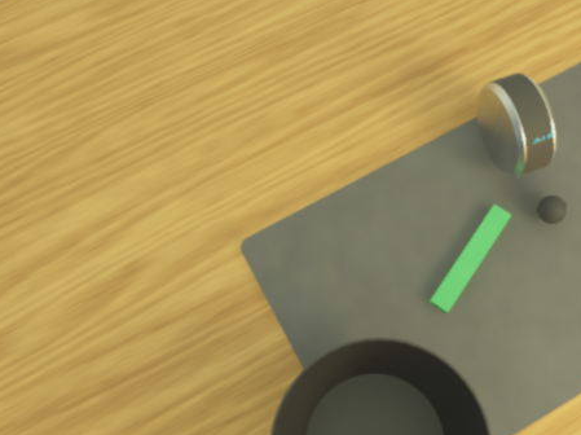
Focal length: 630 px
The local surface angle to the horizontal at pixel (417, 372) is 72 degrees.
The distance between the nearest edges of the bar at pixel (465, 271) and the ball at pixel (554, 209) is 2.3 centimeters.
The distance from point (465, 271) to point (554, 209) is 9.4 centimeters.
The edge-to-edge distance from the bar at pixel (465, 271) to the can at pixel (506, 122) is 2.8 centimeters.
